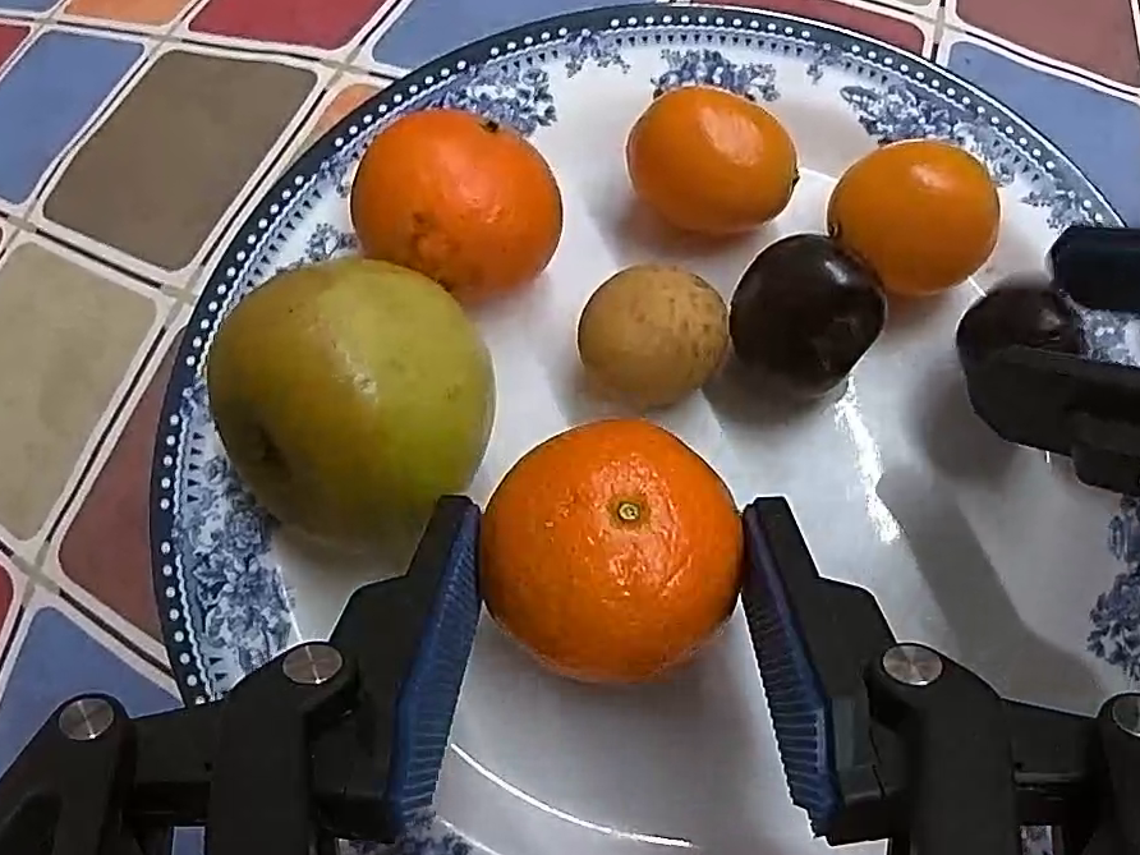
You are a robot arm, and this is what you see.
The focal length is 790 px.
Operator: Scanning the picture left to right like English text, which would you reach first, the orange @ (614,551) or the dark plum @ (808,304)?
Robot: The orange.
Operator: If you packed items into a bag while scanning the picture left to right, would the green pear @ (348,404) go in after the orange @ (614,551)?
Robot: No.
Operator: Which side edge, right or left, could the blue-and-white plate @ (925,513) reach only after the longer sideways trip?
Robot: Left.
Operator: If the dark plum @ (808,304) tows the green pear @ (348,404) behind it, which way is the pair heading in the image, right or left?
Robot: Right.
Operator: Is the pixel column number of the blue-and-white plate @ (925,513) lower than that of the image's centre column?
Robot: No.
